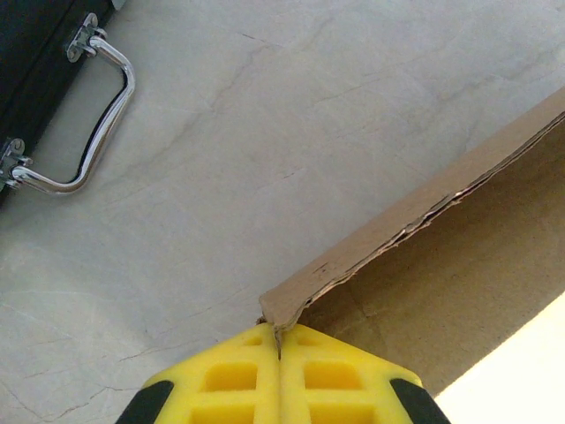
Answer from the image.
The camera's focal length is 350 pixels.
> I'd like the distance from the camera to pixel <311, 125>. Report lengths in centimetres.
25.2
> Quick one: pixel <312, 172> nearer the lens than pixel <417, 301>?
no
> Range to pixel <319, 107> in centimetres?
25.6
